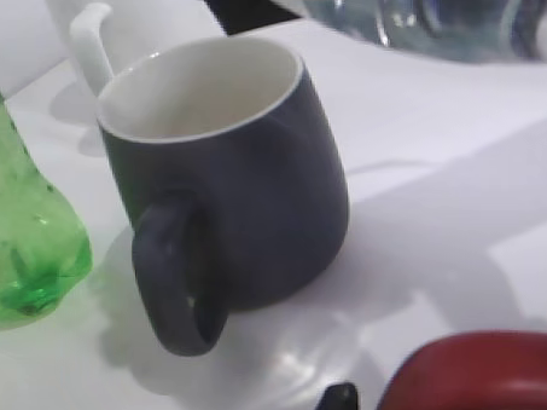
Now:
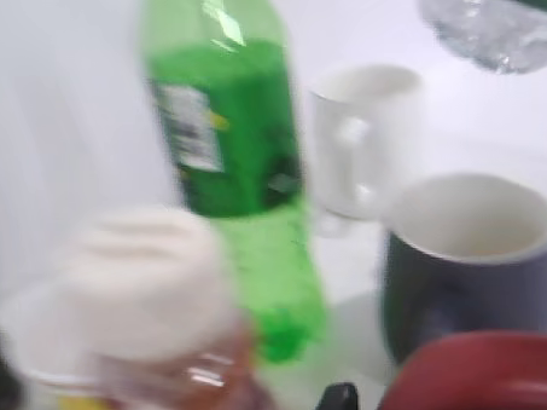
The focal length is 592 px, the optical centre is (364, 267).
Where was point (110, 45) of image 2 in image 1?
out of view
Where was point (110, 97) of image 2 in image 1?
out of view
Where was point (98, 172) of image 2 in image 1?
out of view
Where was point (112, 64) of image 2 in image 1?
out of view
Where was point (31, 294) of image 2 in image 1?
out of view
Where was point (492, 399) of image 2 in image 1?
on the gripper
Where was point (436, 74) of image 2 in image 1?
out of view
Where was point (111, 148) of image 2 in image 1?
out of view
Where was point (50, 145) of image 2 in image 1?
out of view
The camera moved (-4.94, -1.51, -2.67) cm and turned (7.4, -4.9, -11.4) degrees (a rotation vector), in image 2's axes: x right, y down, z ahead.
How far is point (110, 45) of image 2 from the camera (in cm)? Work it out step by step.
In image 1: out of view, so can't triangulate
Depth ≈ 41.0 cm
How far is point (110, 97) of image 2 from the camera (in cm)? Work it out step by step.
In image 1: out of view, so can't triangulate
Depth ≈ 42.3 cm
